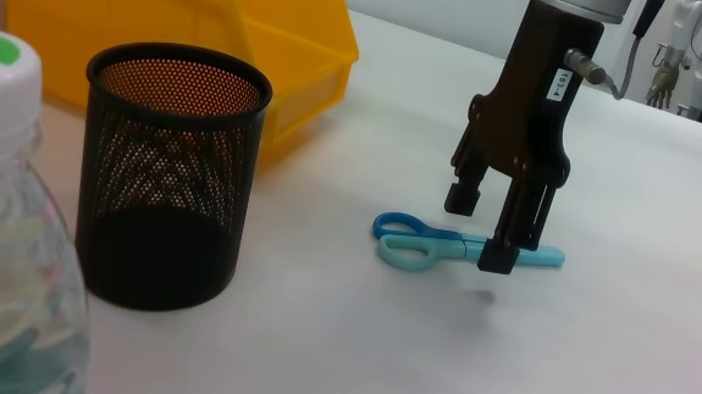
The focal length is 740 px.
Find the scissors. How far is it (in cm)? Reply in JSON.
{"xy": [437, 244], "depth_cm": 44.9}
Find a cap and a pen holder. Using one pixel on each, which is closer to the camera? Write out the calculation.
Cap: at (20, 61), depth ≈ 14.9 cm
Pen holder: at (180, 265), depth ≈ 34.7 cm
Compare the depths: 14.9 < 34.7
Answer: cap
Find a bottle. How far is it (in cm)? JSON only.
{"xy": [44, 344], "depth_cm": 16.9}
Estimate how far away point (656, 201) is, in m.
0.600
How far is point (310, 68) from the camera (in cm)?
56.6
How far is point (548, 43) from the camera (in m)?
0.365
